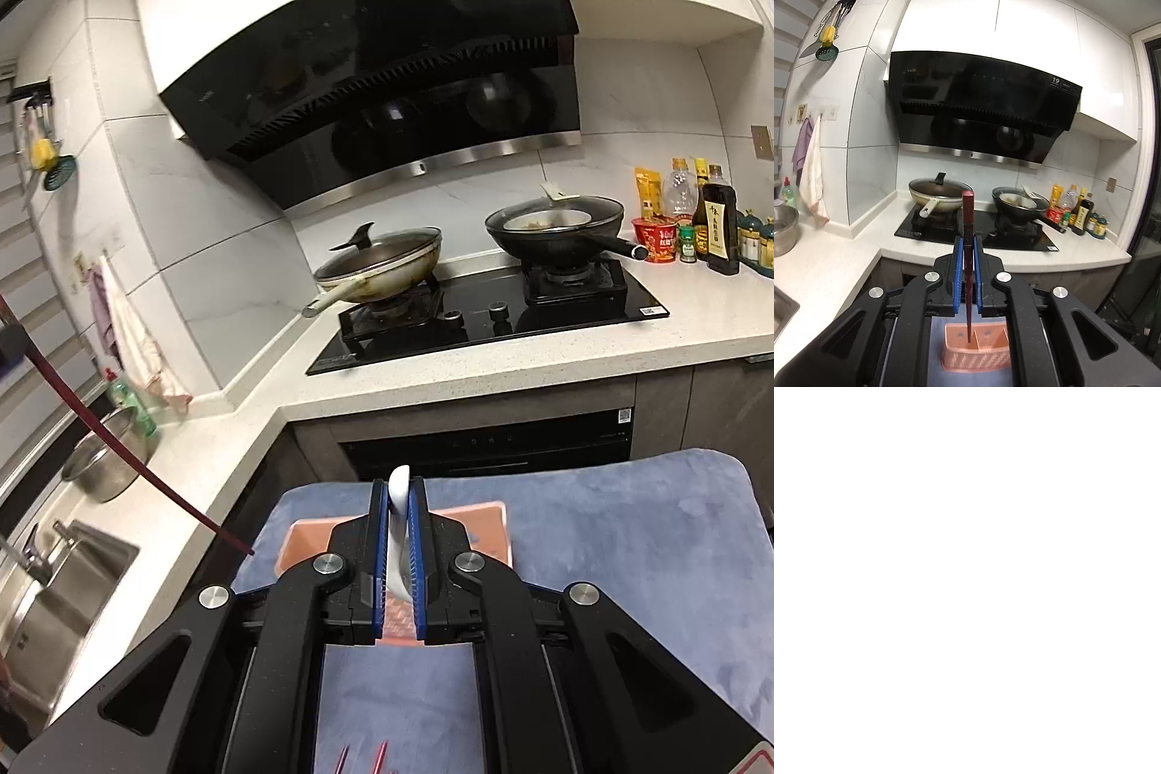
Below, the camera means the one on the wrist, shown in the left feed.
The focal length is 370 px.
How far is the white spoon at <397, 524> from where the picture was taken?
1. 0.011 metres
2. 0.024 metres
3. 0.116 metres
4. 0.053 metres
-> 3
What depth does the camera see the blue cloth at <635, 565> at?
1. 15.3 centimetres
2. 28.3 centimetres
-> 2
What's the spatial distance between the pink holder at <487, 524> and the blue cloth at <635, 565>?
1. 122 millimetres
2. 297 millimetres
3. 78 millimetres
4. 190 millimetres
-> 4
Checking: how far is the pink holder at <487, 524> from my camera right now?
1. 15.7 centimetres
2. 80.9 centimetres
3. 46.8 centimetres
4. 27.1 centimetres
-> 4
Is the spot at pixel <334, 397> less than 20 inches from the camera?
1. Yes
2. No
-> 2
